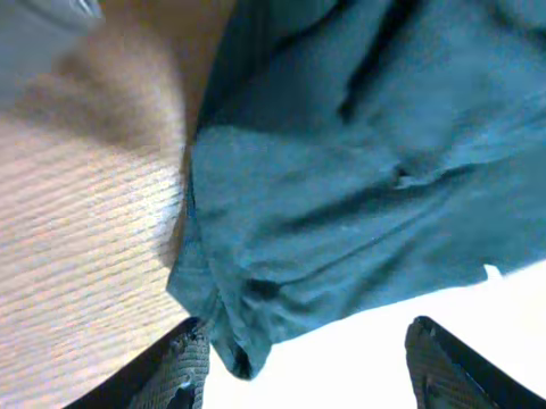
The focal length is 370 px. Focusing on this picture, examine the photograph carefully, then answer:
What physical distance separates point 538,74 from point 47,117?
0.542 ft

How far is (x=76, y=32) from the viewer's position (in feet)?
0.371

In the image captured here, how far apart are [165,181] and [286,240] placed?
49mm

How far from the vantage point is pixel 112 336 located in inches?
6.48

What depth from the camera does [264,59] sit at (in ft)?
0.391

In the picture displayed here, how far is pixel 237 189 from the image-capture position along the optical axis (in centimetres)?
13.3

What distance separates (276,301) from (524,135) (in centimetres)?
11.8

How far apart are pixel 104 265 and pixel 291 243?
7.3cm

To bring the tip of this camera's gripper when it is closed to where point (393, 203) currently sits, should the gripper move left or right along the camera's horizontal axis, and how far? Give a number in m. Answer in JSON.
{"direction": "right", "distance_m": 0.038}

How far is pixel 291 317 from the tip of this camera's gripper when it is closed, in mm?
63

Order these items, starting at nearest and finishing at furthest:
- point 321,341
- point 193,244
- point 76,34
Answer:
1. point 76,34
2. point 193,244
3. point 321,341

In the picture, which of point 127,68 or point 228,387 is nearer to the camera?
point 127,68

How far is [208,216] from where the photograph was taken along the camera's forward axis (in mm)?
134

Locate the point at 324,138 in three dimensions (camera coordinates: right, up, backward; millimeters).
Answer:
(18, 23, -127)

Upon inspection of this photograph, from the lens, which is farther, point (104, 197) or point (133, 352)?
point (133, 352)

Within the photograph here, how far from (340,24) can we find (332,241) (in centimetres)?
7.7

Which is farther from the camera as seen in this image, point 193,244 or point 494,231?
point 494,231

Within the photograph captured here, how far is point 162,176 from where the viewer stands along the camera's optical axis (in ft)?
0.445

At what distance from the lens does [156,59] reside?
0.388 ft

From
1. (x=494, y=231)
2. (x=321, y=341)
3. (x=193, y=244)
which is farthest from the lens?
(x=321, y=341)

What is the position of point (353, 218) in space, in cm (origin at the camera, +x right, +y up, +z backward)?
(3.1, -0.5, -14.1)

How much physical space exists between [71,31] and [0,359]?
13.6 cm

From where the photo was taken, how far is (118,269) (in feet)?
0.494

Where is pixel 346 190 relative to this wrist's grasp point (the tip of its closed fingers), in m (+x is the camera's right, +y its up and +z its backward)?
(0.020, 0.039, -0.044)

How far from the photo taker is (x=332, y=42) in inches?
4.58

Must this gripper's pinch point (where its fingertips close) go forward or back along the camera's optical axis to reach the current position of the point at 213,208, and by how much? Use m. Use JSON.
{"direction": "forward", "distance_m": 0.039}

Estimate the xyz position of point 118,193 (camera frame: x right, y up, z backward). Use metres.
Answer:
(-0.054, 0.004, -0.137)
